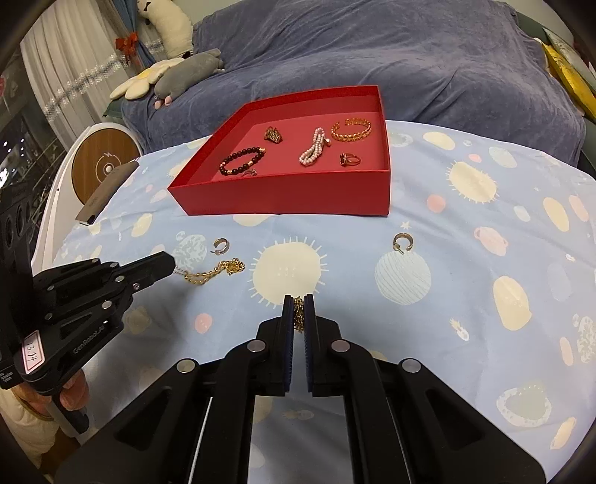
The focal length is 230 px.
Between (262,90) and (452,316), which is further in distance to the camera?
(262,90)

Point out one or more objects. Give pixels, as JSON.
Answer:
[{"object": "gold chain", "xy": [216, 274]}]

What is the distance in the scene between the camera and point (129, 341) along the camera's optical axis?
0.18m

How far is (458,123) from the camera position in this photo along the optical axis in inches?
20.69

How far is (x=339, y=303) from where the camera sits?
0.17 meters

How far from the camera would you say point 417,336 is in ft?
0.44

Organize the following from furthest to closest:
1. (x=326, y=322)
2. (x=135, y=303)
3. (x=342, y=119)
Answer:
1. (x=342, y=119)
2. (x=135, y=303)
3. (x=326, y=322)

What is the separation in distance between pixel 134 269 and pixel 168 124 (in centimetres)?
109.4

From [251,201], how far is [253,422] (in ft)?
0.64

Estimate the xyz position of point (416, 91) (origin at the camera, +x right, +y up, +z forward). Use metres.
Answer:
(0.365, 0.463, 0.526)

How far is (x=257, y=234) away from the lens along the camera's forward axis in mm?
223

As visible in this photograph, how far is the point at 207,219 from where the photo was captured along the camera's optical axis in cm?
25.5

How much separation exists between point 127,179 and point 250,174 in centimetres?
39.2

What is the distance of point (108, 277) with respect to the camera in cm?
12.5

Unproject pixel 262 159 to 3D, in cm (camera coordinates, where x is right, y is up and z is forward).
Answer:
(-5.1, 11.6, 30.6)

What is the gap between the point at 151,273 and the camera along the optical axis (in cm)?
14.1

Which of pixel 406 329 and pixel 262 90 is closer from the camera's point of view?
pixel 406 329

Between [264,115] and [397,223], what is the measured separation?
321 millimetres
